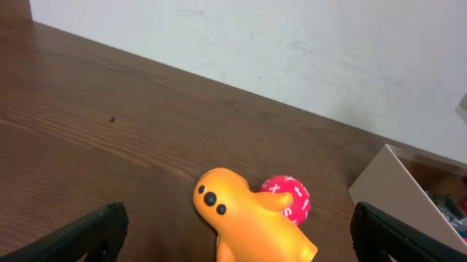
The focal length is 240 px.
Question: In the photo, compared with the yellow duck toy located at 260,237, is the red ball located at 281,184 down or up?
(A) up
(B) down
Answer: A

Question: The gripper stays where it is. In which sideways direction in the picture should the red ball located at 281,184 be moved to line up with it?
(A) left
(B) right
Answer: A

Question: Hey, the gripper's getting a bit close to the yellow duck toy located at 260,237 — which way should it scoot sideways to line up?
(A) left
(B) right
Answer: B

